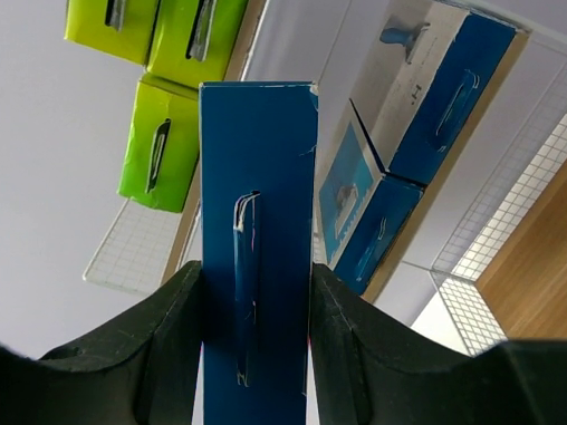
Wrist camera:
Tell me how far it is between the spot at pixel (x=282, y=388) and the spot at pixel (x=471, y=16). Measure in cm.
Close to 24.4 centimetres.

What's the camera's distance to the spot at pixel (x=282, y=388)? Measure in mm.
About 134 millimetres.

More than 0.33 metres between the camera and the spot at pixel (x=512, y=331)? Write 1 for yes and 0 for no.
1

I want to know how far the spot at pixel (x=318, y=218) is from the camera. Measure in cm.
Maybe 46.4 centimetres.

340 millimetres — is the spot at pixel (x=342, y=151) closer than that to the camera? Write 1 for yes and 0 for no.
0

